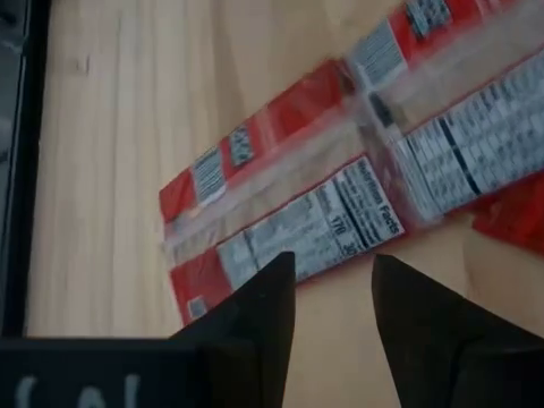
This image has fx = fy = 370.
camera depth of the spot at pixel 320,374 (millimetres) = 189
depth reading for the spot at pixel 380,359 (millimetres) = 173
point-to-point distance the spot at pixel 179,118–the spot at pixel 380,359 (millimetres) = 221
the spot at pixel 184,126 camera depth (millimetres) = 286
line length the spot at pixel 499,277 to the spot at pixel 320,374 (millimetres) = 101
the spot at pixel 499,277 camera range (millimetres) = 150
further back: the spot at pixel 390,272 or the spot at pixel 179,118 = spot at pixel 179,118
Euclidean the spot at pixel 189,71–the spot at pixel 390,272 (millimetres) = 256
